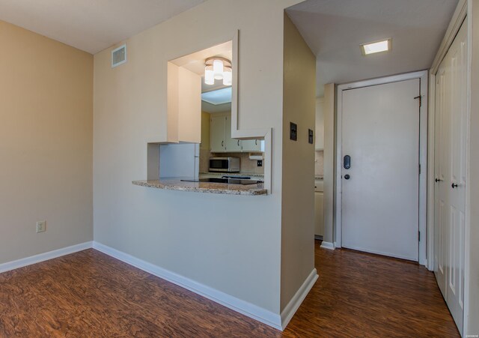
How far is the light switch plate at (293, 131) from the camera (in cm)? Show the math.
Endpoints: (293, 122), (293, 140)
True size ~ 13.4 cm
Size in pixels = 140 - 122 = 18 px
Focal length ~ 240 px
Depth = focal length * true size / size in pixels = 240 * 13.4 / 18 = 178.7 cm
